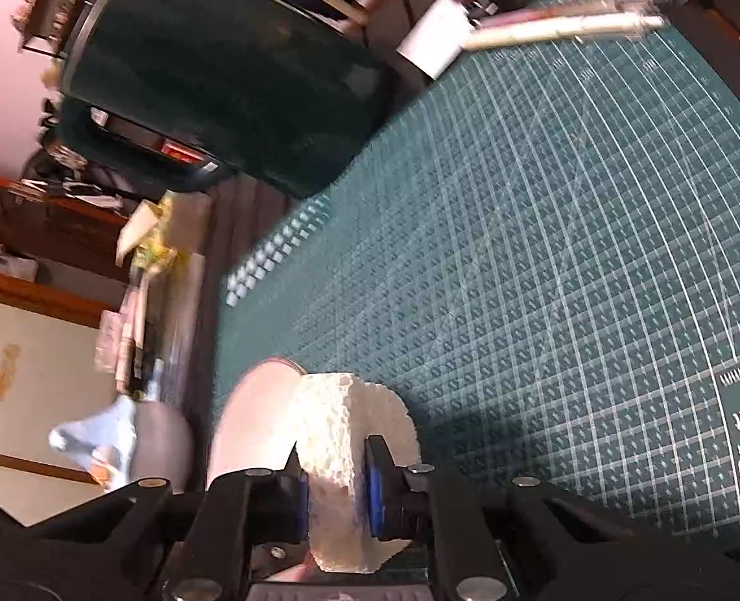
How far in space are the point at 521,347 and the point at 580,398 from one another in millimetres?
38

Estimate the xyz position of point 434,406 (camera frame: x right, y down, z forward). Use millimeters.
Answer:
(32, 51, 231)

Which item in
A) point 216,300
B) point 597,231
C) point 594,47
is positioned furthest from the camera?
point 216,300

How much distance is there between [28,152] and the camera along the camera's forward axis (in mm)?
2033

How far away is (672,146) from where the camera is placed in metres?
0.165

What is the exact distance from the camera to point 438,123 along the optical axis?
0.967 ft

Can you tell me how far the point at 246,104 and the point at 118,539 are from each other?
0.319 m

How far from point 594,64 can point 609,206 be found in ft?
0.276

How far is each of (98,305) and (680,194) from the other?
7.172 ft

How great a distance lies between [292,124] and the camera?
0.339 meters

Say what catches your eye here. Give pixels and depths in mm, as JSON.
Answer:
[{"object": "cream sponge", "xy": [350, 436], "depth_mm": 115}, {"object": "bowl", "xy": [255, 423], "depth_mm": 250}]

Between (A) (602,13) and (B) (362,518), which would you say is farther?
(A) (602,13)

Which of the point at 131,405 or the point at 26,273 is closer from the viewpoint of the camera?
the point at 131,405

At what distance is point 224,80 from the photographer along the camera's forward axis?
0.997ft

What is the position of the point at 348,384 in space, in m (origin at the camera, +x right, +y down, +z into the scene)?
(-0.005, 0.022, 0.124)

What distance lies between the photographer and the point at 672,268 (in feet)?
0.512

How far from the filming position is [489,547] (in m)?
0.065

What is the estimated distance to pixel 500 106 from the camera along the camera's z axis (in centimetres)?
25.4
